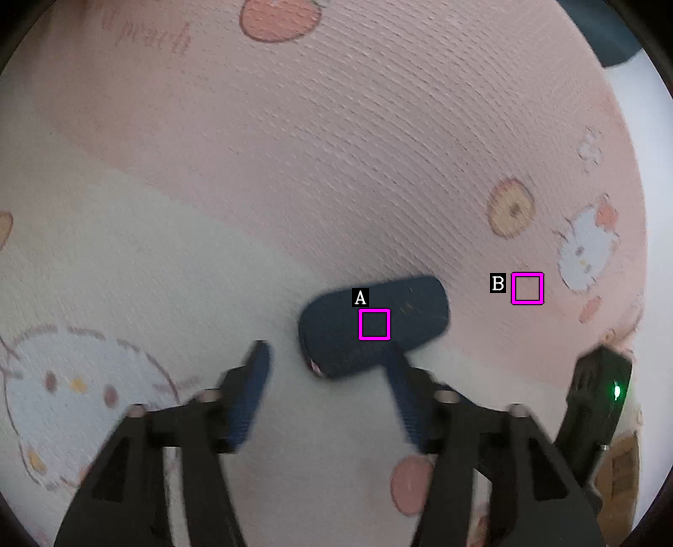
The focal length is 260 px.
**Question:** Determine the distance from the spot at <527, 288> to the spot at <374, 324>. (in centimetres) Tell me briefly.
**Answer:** From the spot at <527, 288> to the spot at <374, 324> it is 23.1 centimeters.

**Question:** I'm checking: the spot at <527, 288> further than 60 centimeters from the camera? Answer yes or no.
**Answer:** No

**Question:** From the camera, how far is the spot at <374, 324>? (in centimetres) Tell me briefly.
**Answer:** The spot at <374, 324> is at a depth of 18.3 centimeters.

